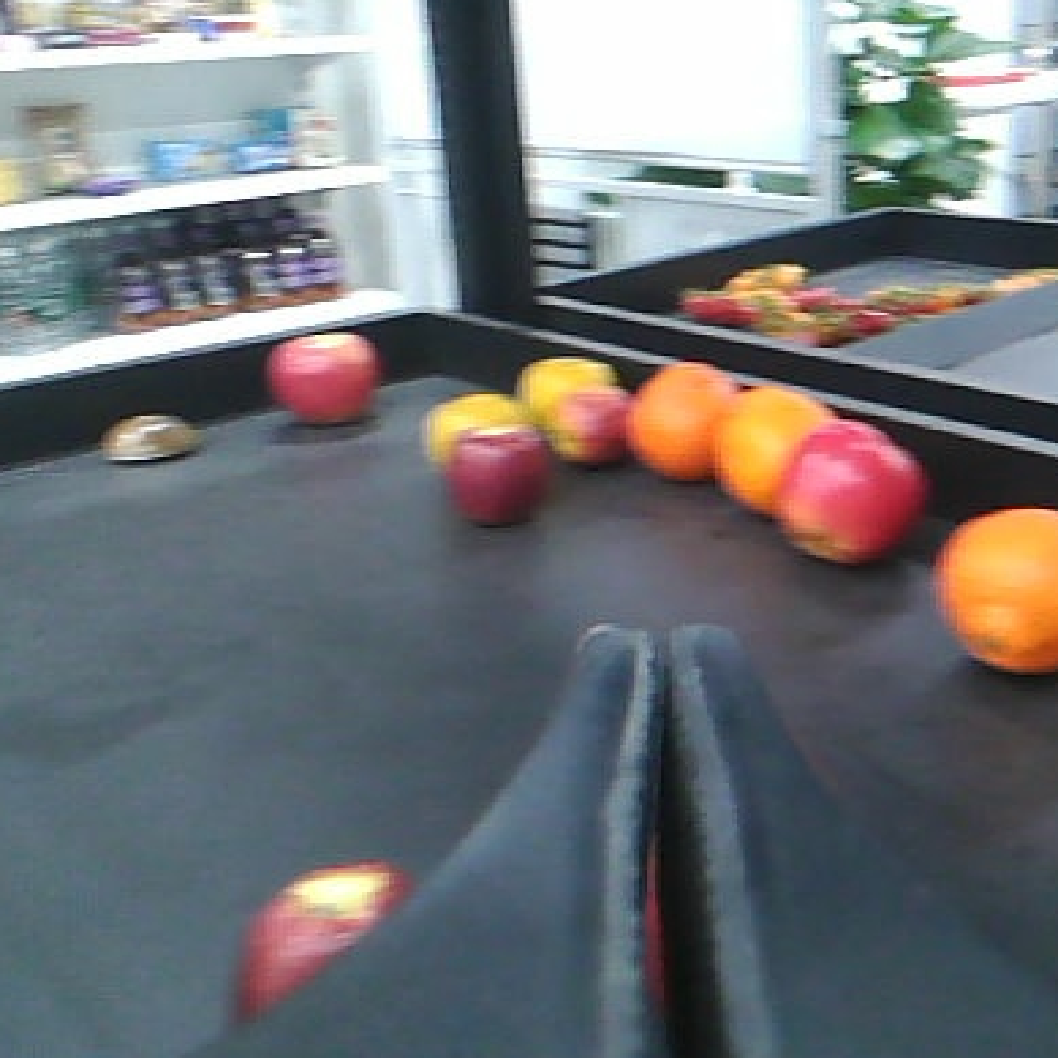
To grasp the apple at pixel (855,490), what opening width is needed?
Around 9.5 centimetres
